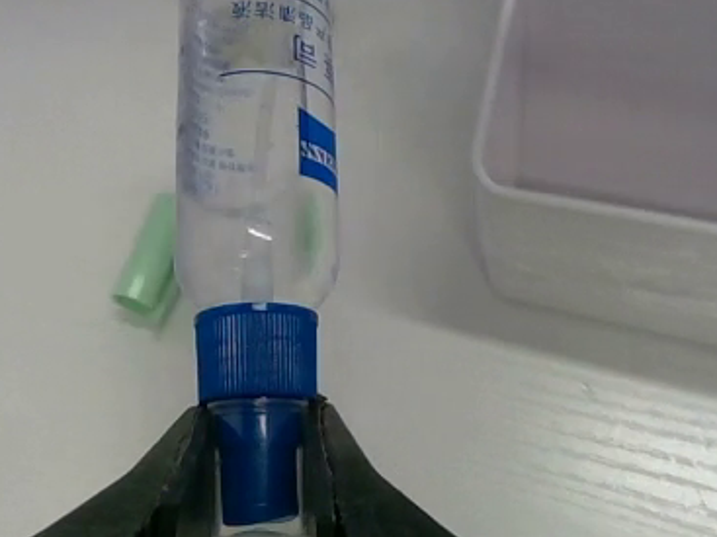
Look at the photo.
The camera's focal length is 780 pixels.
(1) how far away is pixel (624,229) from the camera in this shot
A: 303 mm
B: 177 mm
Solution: B
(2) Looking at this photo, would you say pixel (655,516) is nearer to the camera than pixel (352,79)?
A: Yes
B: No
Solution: A
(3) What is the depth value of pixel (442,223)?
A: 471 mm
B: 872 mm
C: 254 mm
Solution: C
